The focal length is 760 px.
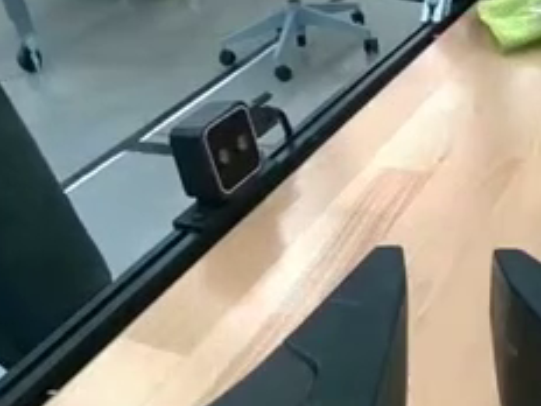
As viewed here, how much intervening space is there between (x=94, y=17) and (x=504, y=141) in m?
4.299

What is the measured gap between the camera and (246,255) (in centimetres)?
41.8

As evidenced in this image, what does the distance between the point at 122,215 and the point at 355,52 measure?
4.413 ft

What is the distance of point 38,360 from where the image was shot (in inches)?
14.85

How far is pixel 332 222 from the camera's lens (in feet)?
1.397

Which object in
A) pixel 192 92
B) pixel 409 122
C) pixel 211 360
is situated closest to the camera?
pixel 211 360

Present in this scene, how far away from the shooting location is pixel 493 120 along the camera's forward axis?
19.29 inches

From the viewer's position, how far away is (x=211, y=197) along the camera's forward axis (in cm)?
44.9

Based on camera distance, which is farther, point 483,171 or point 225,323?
point 483,171

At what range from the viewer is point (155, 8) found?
4.457 m

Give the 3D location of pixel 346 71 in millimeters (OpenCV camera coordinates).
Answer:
(309, -532, 3025)

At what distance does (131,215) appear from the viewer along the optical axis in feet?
7.699

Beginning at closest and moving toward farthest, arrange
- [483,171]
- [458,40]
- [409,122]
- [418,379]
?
1. [418,379]
2. [483,171]
3. [409,122]
4. [458,40]

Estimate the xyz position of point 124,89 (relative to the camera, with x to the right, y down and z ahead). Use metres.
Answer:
(-0.604, -0.484, 3.308)

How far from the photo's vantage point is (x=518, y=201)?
399 mm

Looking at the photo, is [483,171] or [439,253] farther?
[483,171]

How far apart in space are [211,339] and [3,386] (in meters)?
0.093

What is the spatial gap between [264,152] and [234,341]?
177mm

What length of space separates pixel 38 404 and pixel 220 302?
9.2cm

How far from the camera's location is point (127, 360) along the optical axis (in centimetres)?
36.5

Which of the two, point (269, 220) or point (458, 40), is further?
point (458, 40)

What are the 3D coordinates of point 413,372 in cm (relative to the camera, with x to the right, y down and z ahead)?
(5.9, 6.9, 30.9)
